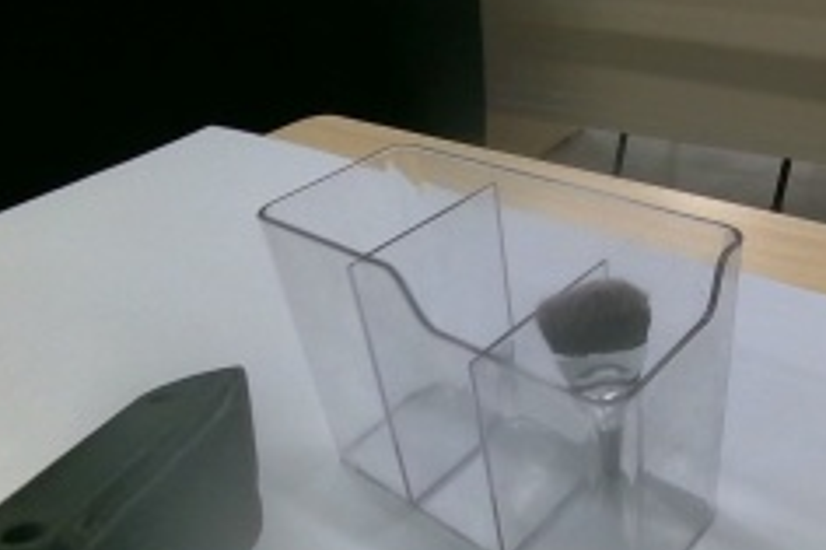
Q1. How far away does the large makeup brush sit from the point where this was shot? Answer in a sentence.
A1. It's roughly 218 millimetres from the lens.

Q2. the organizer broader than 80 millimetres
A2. Yes.

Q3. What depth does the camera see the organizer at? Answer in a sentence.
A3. The organizer sits about 221 millimetres away.

